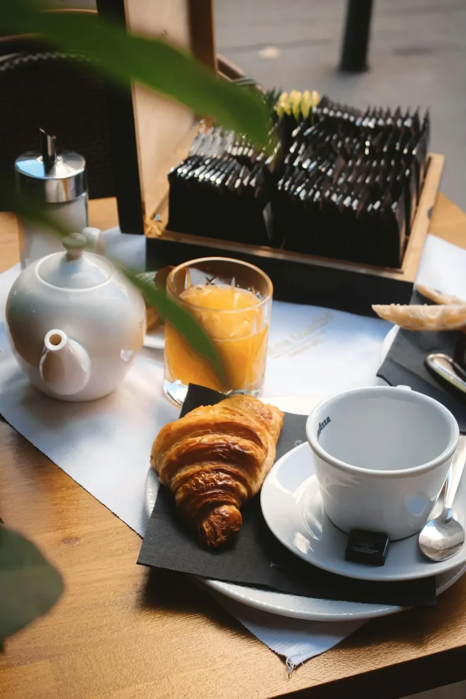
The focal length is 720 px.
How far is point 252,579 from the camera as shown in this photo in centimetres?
55

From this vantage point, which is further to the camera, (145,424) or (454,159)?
(454,159)

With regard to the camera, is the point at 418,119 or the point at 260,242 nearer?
the point at 260,242

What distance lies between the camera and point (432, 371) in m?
0.82

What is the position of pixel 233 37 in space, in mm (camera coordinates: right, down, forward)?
(5, -1591, 3701)

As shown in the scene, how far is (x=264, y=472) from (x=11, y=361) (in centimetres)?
37

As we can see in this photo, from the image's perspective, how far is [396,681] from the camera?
0.53 m

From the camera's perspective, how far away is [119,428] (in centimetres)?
77

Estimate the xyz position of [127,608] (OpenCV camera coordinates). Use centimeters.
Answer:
(-8, 20, 56)

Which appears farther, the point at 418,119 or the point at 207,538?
the point at 418,119

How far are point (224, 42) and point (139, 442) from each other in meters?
3.32

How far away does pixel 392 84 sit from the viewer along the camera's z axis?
3406 mm

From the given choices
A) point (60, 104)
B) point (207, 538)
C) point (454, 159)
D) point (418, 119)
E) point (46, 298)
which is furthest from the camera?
point (454, 159)

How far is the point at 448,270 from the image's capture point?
1.08m

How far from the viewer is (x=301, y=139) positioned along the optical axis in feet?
3.68

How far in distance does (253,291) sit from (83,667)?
45cm

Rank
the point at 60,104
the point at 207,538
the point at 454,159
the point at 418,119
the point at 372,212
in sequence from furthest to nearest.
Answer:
the point at 454,159 → the point at 60,104 → the point at 418,119 → the point at 372,212 → the point at 207,538

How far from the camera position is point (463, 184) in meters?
2.84

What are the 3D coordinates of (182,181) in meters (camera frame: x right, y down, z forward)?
(-0.07, -0.23, 0.97)

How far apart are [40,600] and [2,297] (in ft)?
2.73

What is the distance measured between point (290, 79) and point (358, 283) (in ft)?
8.84

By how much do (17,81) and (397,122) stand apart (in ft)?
2.47

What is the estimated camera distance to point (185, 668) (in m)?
0.52
